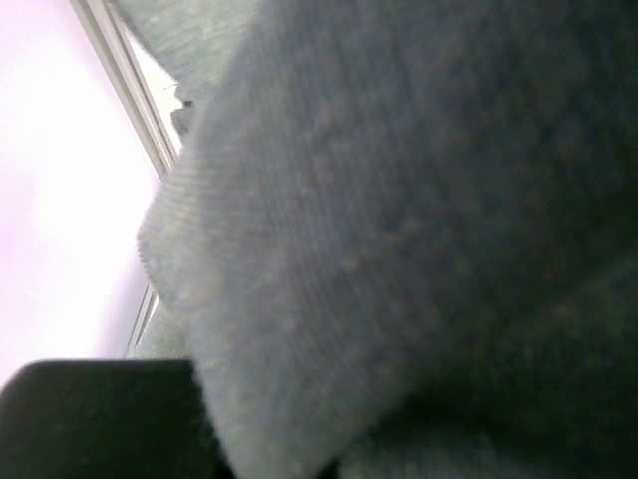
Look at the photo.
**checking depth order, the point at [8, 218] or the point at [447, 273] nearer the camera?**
point at [447, 273]

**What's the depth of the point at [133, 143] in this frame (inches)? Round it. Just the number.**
21

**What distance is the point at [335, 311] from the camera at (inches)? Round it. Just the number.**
2

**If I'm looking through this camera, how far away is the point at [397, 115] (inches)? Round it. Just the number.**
2

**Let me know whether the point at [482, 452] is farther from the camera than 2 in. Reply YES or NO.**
NO.

